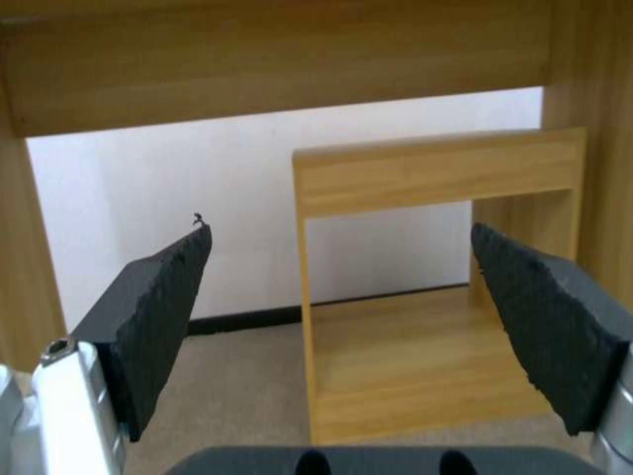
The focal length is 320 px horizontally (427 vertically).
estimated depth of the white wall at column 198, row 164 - 1026 mm
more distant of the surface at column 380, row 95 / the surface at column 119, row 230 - The surface at column 119, row 230
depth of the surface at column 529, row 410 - 730 mm
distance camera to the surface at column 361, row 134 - 1055 mm
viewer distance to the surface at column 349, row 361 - 798 mm
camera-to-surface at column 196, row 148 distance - 1016 mm
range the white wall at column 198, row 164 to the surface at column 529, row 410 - 1040 mm
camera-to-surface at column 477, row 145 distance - 618 mm
